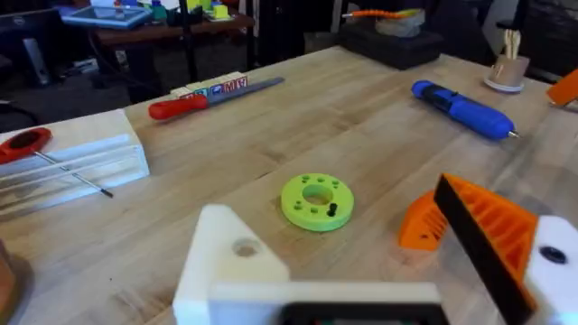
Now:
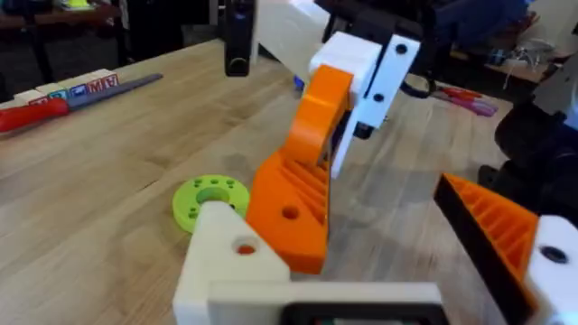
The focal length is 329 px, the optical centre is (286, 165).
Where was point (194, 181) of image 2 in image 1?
[302, 177]
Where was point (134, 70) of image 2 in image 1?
[260, 74]
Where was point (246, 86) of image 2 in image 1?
[360, 92]
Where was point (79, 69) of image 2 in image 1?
[214, 71]
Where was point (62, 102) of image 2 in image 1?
[203, 98]
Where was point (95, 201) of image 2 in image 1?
[219, 183]
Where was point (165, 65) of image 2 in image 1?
[287, 70]
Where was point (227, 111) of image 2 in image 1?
[339, 115]
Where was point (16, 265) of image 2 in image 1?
[159, 224]
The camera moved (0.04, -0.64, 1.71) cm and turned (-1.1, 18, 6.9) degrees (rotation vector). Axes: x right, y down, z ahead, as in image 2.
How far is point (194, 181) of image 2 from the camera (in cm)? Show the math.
Same point in image 1: (302, 177)
Lens distortion: small
Corrected for the turn = (302, 177) rotated by (1.1, -18, -6.9) degrees = (198, 175)
Parallax in y = 175 - 181 = -6 px, too small to triangulate
Depth ≈ 39.7 cm
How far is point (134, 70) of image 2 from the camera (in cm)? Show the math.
Same point in image 1: (260, 74)
Lens distortion: small
Corrected for the turn = (260, 74) rotated by (1.1, -18, -6.9) degrees = (137, 70)
Parallax in x = 137 - 134 = 3 px, too small to triangulate
Depth ≈ 67.2 cm
